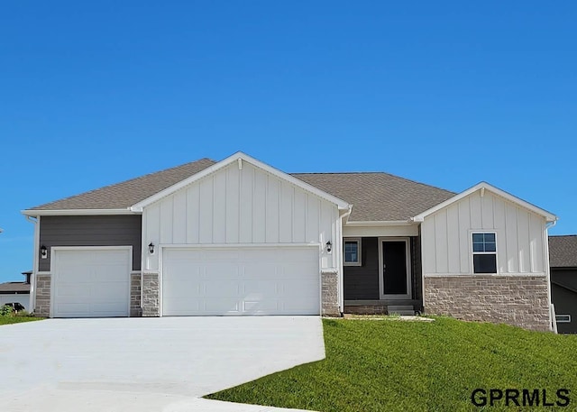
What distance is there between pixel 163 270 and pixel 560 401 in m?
12.9

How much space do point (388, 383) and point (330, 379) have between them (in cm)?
90

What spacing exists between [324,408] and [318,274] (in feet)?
36.6

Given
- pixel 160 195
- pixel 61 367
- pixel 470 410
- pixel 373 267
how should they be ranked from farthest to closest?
pixel 373 267 → pixel 160 195 → pixel 61 367 → pixel 470 410

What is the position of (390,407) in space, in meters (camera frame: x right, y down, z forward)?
(1.41, 2.78, 10.19)

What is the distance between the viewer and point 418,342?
1559cm

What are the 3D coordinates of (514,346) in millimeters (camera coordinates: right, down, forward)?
(5035, 3135, 16438)

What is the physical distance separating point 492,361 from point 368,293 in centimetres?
1108

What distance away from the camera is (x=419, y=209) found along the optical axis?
952 inches

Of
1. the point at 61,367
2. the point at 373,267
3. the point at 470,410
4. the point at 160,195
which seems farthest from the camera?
the point at 373,267

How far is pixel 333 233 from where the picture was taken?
69.3 ft

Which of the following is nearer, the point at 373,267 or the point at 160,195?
the point at 160,195

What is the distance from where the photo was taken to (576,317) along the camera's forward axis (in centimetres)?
3130

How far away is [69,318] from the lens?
72.7 feet

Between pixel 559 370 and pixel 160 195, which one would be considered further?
pixel 160 195

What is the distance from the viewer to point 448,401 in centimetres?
1059

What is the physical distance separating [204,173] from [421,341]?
27.8 ft

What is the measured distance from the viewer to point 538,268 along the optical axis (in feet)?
73.2

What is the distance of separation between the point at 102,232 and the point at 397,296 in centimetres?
993

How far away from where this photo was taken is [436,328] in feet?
58.7

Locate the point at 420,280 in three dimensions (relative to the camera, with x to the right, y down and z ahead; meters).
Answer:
(4.11, 2.33, 22.95)

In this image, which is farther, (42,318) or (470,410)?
(42,318)

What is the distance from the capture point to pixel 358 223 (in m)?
23.3
